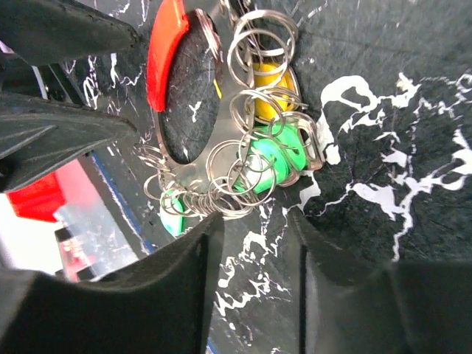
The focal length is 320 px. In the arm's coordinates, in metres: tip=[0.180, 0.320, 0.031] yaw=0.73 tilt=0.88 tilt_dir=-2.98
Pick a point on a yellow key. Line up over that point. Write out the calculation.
Yellow key: at (264, 110)
Where the gripper would land: (277, 205)
Gap right in the image ≈ 0.003 m
Gap up in the image ≈ 0.050 m
Image right, in the arm's axes = (cos(yaw), sin(yaw)) = (cos(0.73), sin(0.73)) = (0.745, 0.667)
Image up, in the arm's axes = (-sin(yaw), cos(yaw)) = (-0.667, 0.745)
Move = gap right × image right + gap up × image up = 0.003 × (0.745, 0.667) + 0.050 × (-0.667, 0.745) = (-0.031, 0.039) m
Goal = tip + move = (0.180, 0.320) + (-0.031, 0.039) = (0.149, 0.359) m
Length of the move = √((-0.031)² + 0.039²) = 0.050 m
Already lined up (within 0.02 m)? 0.050 ≥ 0.02, so no
